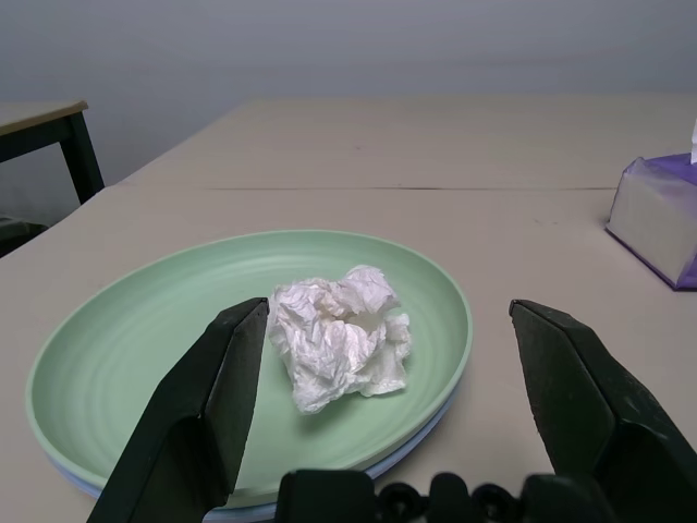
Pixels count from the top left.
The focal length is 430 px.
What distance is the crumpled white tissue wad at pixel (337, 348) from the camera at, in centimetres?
15.4 cm.
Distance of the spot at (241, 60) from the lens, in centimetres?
122.1 cm.
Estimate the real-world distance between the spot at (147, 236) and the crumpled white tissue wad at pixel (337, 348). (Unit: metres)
0.265 m.
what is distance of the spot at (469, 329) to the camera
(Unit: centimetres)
18.2 cm.
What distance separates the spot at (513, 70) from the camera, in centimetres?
114.6 cm.
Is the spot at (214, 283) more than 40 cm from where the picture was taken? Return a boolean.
False
